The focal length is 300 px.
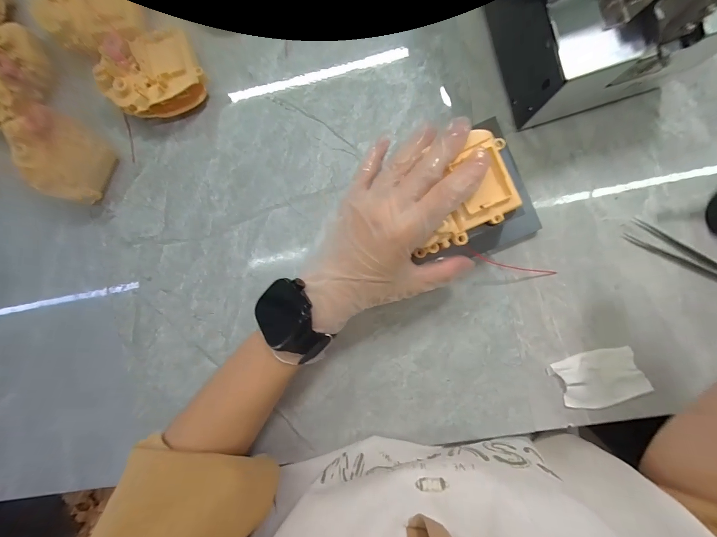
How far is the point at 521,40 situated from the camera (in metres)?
0.225

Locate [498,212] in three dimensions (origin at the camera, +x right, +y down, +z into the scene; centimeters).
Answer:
(10.2, -4.1, 22.3)

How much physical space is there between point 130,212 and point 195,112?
0.126 m

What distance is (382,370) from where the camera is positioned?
29.9 centimetres

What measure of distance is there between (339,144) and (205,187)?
14.3 centimetres

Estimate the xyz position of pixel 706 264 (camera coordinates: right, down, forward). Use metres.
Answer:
(0.294, -0.003, 0.258)

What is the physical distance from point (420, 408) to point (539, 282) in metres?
0.165

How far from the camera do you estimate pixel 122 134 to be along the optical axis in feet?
1.046

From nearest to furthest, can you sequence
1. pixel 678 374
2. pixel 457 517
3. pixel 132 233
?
pixel 457 517 < pixel 678 374 < pixel 132 233

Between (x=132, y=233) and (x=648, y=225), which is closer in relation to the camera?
(x=648, y=225)

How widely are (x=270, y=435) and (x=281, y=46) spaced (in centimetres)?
39.1

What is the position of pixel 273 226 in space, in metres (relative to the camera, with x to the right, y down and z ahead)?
(-0.085, -0.042, 0.305)

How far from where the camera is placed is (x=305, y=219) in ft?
0.990

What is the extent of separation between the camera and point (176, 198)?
315 mm

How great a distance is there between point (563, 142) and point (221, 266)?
1.133 ft

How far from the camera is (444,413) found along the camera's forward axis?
0.967ft

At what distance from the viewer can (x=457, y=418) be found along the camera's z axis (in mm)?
294

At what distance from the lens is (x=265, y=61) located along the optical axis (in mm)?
302

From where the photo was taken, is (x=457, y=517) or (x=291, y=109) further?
(x=291, y=109)

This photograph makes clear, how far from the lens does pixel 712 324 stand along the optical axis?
0.260 meters

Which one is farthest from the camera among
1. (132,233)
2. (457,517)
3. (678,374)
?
(132,233)

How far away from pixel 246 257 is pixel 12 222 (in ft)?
1.245

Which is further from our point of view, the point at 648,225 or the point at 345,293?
the point at 648,225
